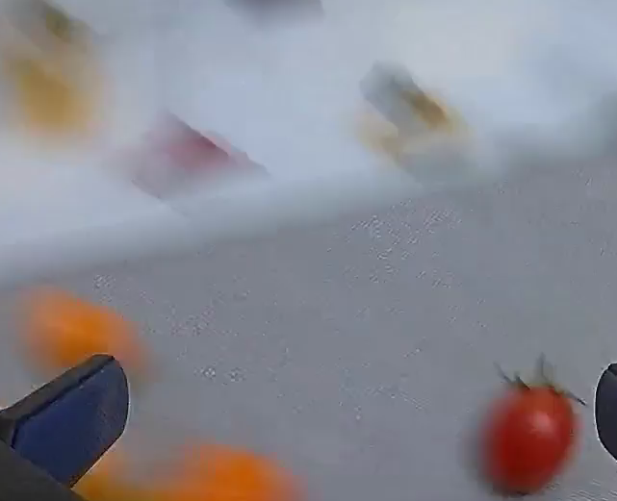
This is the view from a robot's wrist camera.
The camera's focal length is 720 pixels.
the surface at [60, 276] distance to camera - 41 cm
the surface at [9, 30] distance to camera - 49 cm
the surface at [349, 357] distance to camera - 30 cm
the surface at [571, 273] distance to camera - 31 cm
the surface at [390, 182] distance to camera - 41 cm
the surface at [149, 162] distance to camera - 48 cm
